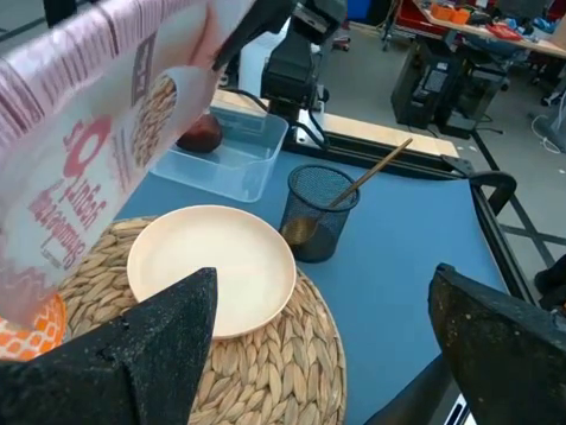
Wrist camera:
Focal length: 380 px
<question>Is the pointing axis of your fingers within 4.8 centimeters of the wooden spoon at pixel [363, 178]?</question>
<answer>nope</answer>
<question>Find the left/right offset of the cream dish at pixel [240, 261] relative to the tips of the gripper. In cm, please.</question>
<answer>left by 6.2 centimeters</answer>
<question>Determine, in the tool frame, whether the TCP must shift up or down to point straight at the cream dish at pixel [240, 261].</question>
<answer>down</answer>
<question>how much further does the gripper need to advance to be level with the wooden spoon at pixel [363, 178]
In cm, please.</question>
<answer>34.8 centimeters</answer>
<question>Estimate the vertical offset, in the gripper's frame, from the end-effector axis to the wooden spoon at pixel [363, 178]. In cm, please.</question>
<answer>down by 6.3 centimeters</answer>
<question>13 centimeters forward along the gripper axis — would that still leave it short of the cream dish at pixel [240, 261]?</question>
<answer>yep</answer>
